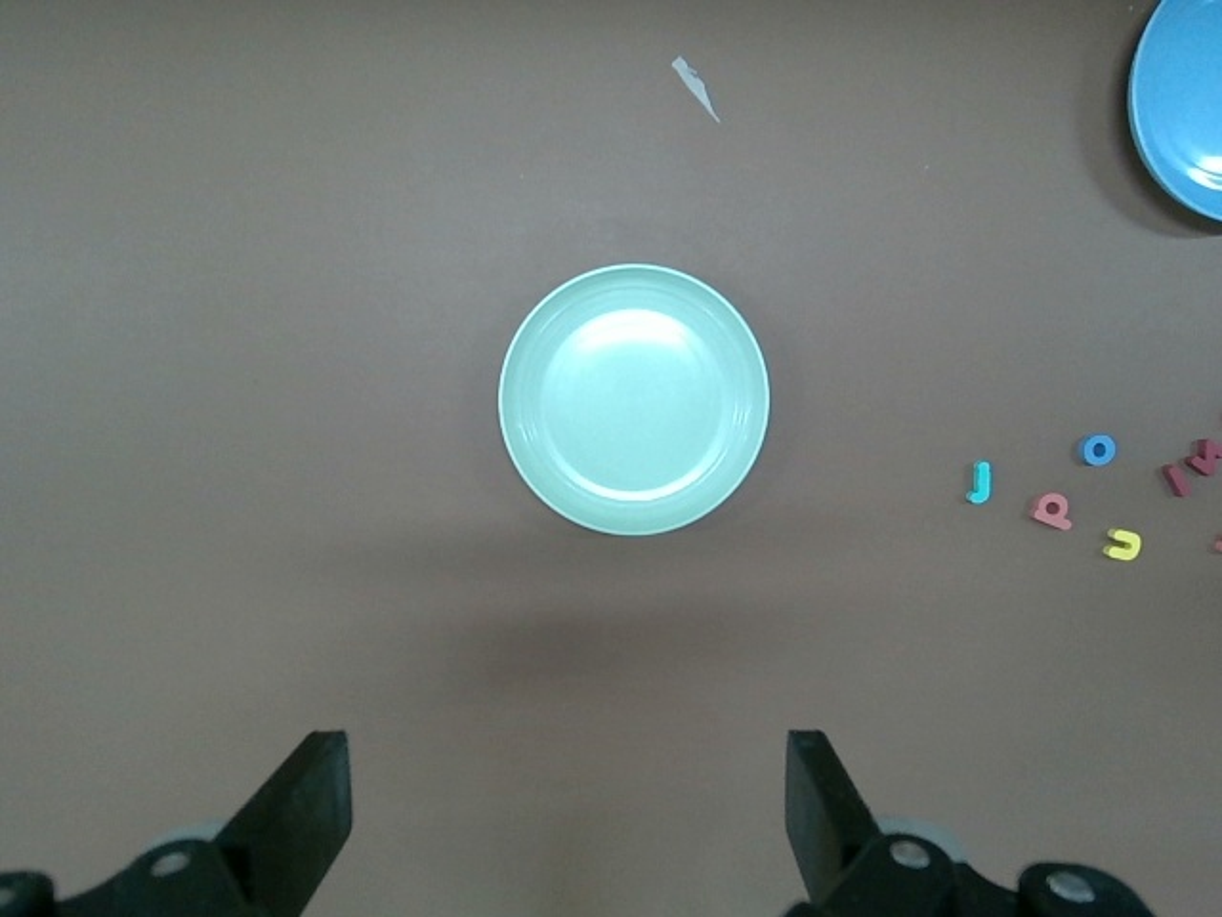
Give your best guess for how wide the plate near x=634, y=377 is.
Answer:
19.7 cm
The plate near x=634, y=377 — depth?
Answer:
55.8 cm
